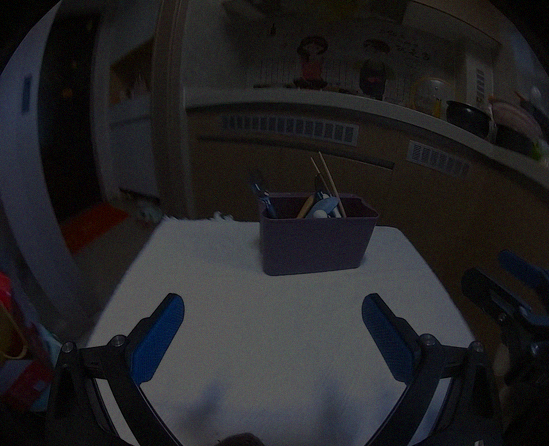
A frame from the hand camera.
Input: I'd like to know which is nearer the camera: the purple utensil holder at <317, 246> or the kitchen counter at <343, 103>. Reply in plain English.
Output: The purple utensil holder is the nearer one.
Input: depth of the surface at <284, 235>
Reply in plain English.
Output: It's about 12 inches away.
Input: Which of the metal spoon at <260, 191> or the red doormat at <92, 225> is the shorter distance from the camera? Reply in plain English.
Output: The metal spoon, by the look of it.
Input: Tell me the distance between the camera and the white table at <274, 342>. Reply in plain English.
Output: Looks like 9 inches.
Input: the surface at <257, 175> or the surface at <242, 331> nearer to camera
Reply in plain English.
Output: The surface at <242, 331> is closest.
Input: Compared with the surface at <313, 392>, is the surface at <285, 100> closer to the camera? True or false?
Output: false
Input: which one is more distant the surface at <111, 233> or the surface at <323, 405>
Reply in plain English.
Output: The more distant is the surface at <111, 233>.
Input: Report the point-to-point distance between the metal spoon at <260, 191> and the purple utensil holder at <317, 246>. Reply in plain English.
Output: Somewhere around 5 inches.
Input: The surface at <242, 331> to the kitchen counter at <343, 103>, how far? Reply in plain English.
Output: Just about 29 inches.
